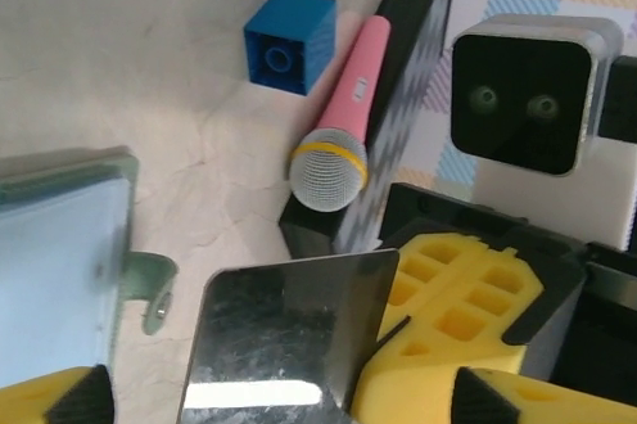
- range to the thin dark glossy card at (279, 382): 0.10 metres.
